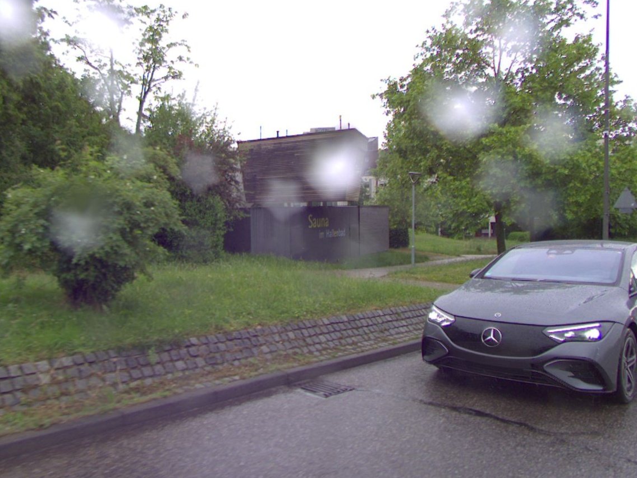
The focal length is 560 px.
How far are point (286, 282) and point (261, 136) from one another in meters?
25.4

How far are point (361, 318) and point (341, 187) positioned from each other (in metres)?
22.3

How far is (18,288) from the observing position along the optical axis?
6.26 m

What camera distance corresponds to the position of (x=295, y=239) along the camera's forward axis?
3059cm

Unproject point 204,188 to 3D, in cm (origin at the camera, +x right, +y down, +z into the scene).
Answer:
(-407, -172, 1938)

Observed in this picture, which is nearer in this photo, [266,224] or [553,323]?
[553,323]

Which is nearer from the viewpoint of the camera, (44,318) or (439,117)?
(44,318)

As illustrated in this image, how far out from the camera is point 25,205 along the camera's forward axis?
17.8 feet

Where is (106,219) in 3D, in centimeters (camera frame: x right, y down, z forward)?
(-219, -19, 549)

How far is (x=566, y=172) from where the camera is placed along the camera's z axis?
24.6 m

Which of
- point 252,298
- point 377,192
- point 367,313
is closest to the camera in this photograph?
point 252,298

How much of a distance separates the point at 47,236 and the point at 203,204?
552 inches

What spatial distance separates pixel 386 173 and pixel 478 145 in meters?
18.6

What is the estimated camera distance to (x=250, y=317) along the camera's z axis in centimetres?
671

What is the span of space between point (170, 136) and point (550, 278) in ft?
62.3

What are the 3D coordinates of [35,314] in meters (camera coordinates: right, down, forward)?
(-2.88, 0.74, 5.31)

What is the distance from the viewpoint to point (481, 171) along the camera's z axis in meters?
28.9

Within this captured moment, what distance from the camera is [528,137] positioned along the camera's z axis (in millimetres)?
27259

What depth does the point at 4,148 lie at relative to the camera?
1525cm

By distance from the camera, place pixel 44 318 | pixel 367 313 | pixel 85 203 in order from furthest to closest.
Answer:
pixel 367 313, pixel 85 203, pixel 44 318

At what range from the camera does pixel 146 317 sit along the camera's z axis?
5.99m

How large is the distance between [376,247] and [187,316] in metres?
34.6

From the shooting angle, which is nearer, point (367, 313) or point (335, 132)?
point (367, 313)
